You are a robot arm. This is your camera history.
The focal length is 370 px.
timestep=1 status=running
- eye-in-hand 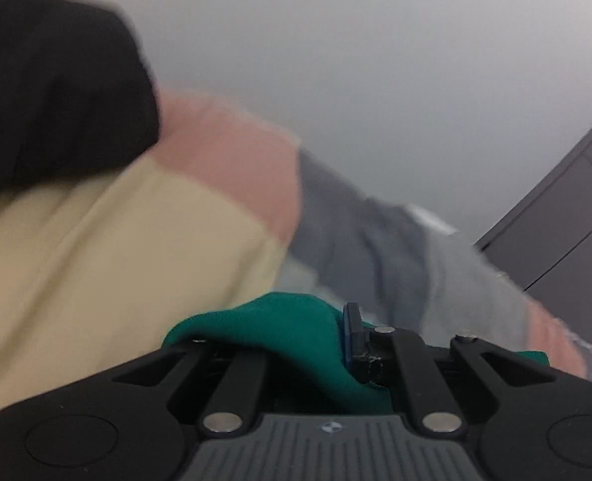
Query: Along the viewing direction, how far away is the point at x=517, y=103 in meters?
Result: About 1.27 m.
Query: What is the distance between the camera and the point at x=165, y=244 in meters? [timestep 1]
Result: About 0.18 m.
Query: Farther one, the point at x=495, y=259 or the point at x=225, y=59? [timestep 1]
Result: The point at x=495, y=259.
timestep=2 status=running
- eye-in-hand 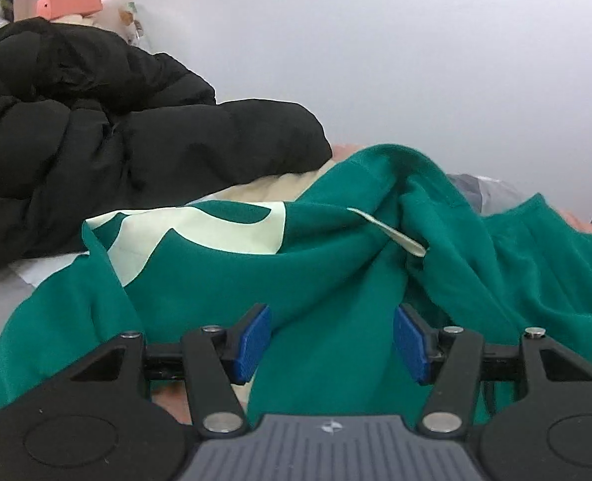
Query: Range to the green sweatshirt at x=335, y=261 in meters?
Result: About 0.29 m.
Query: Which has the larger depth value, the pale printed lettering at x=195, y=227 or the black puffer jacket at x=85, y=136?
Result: The black puffer jacket.
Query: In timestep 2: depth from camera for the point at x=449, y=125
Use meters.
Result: About 1.49 m.
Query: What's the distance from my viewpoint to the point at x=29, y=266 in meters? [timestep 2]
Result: About 0.30 m.
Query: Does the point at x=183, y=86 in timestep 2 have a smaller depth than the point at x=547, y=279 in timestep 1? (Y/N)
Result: Y.
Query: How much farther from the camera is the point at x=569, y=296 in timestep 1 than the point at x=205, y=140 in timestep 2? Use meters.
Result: 0.80 m.
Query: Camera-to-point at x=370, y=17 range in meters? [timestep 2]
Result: About 1.31 m.
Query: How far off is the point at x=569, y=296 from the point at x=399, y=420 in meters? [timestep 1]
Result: About 1.65 m.
